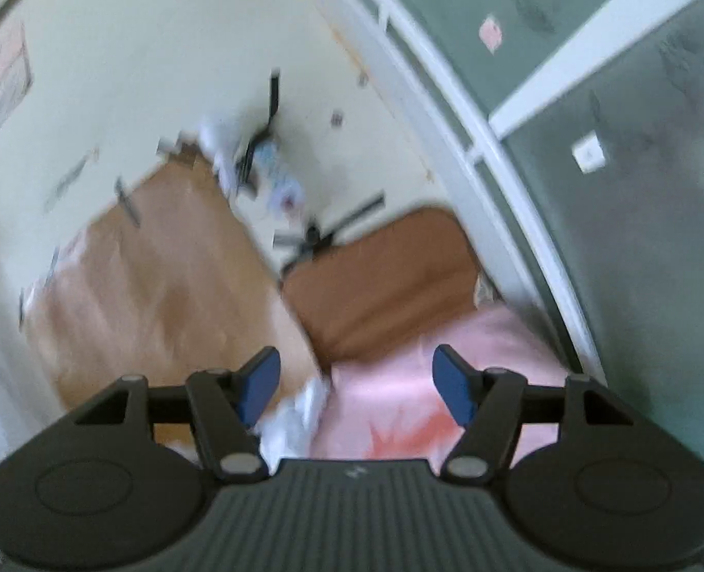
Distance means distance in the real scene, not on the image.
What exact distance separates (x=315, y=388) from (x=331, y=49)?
643 millimetres

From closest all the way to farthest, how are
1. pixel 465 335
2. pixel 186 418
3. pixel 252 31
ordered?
pixel 186 418, pixel 465 335, pixel 252 31

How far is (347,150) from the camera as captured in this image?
669 mm

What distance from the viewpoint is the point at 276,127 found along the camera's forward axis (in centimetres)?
68.3

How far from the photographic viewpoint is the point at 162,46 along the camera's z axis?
69.1 cm

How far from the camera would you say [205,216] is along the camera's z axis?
0.668 meters

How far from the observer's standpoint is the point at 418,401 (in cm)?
41.6

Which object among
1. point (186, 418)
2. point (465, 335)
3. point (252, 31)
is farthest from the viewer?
point (252, 31)

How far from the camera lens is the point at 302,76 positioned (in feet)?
2.211

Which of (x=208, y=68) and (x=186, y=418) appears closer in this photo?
(x=186, y=418)

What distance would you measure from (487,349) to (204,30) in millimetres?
863

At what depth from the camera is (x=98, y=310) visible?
28.53 inches

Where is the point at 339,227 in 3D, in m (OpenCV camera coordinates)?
(-0.022, -0.104, 0.672)

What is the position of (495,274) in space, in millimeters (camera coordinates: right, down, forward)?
(244, -17, 619)

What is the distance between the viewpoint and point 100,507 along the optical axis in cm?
4.0

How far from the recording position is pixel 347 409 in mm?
508

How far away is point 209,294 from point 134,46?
66.4 cm

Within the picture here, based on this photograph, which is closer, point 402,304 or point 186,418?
point 186,418

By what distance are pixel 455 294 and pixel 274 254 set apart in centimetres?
32.8

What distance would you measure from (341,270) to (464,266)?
0.688 ft

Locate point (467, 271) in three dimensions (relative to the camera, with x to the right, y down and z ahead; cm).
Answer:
(19.7, -2.3, 62.8)

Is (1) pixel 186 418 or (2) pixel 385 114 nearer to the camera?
(1) pixel 186 418

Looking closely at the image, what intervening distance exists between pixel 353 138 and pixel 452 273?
306mm
